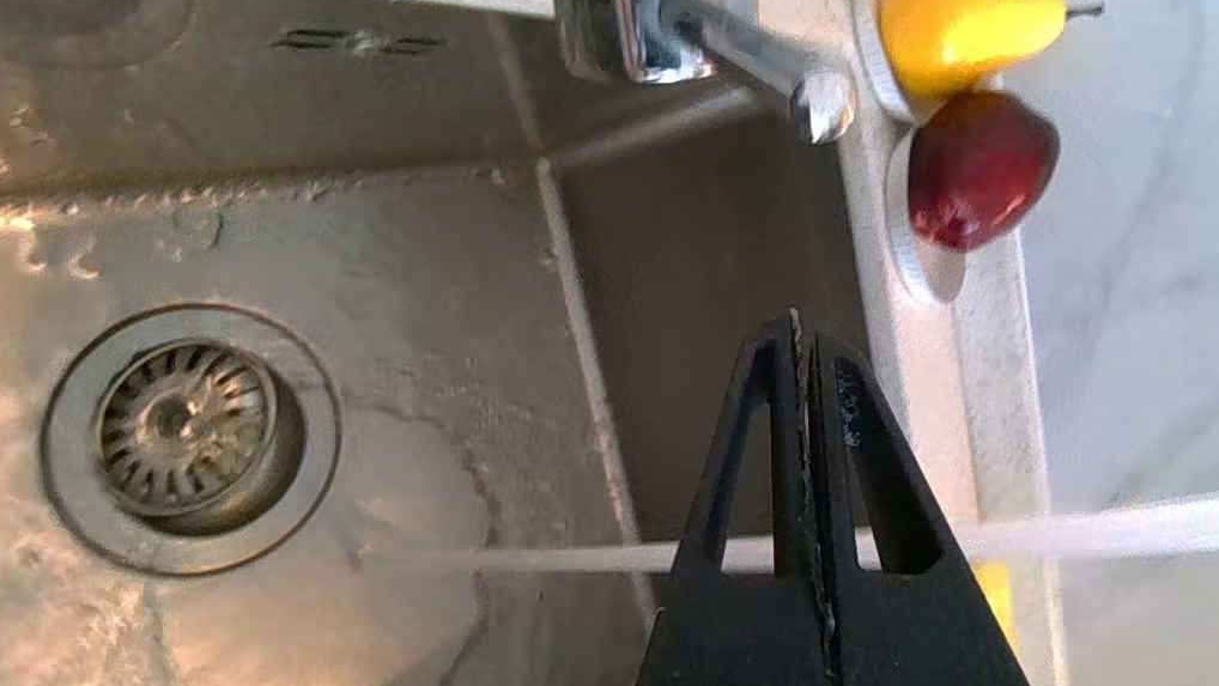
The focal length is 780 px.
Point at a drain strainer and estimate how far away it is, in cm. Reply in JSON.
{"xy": [194, 425], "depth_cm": 34.0}
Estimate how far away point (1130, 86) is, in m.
0.457
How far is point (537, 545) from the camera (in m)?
0.495
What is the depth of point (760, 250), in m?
0.462
